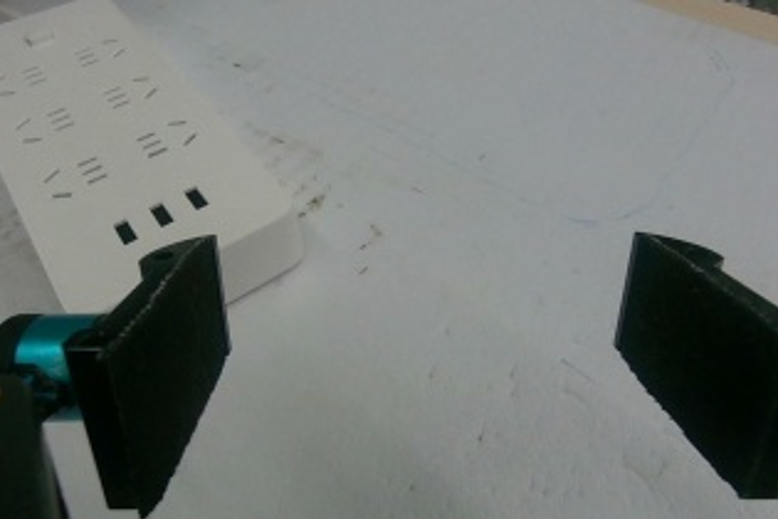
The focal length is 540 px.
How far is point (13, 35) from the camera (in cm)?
27.5
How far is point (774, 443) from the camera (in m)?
0.07
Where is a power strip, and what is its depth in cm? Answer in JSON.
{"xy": [132, 174], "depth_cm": 21.1}
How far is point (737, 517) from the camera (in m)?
0.16
